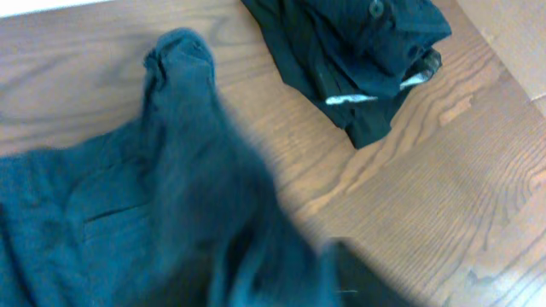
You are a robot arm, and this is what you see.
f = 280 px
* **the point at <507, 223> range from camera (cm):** 42.6
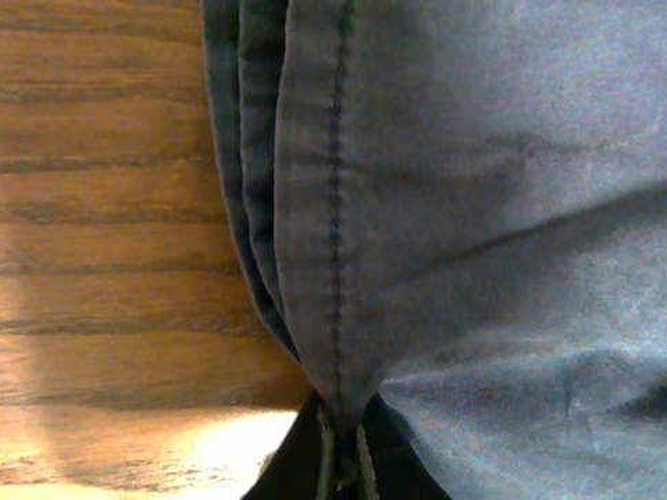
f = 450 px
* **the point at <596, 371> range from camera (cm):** 10.9
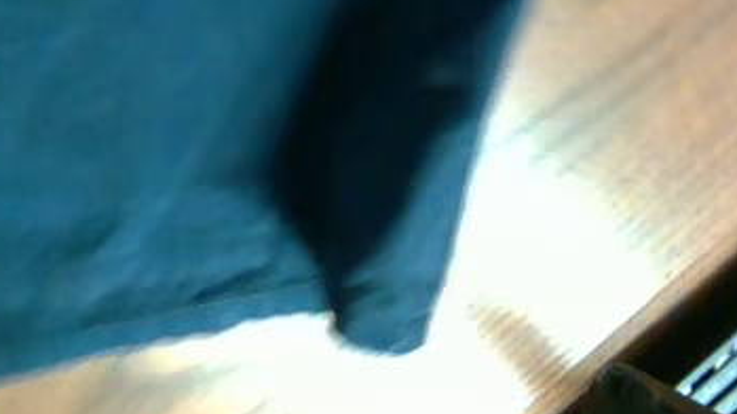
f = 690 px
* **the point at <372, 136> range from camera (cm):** 18.8
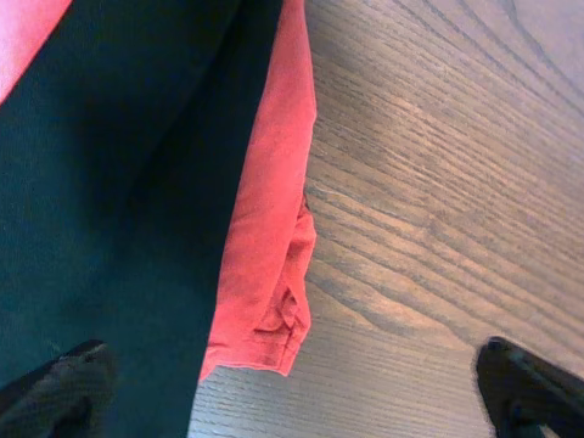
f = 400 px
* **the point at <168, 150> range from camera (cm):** 17.8
